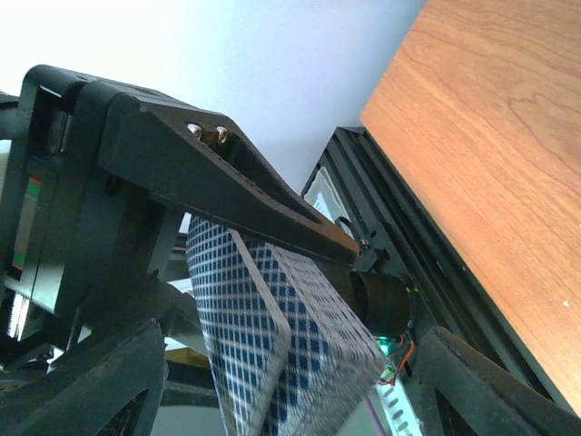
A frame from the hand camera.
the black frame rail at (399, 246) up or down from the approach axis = Down
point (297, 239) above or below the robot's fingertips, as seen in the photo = Above
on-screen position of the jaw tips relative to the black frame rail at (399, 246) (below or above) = Below
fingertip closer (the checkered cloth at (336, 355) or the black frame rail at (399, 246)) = The checkered cloth
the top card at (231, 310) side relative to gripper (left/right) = Left
